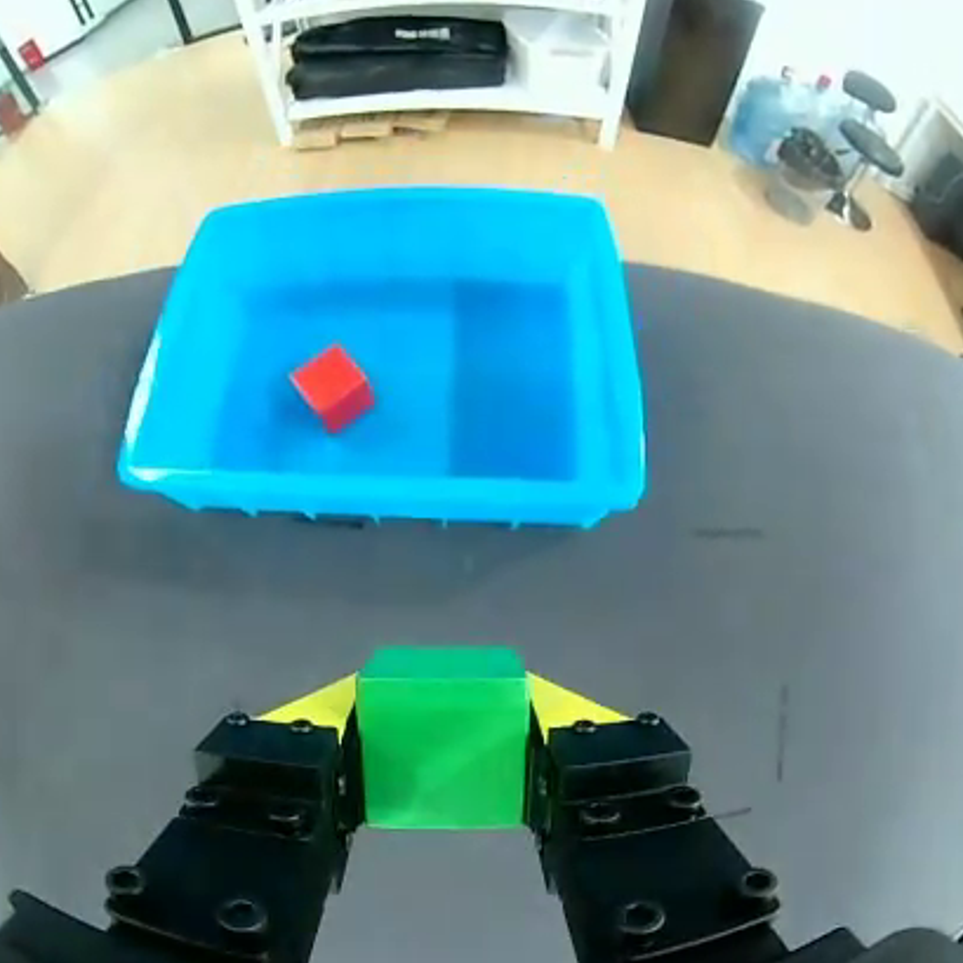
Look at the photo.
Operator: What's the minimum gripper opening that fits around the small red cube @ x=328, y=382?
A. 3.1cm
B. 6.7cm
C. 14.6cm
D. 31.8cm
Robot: A
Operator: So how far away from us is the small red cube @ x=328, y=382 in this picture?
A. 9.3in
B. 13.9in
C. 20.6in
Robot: A
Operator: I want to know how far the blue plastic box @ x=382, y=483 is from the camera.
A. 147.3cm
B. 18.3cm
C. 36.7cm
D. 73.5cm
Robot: B
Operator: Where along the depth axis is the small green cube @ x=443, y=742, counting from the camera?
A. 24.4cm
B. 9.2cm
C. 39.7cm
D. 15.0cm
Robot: B
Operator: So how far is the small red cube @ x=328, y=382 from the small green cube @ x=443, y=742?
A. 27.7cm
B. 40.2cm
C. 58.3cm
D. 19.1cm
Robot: D
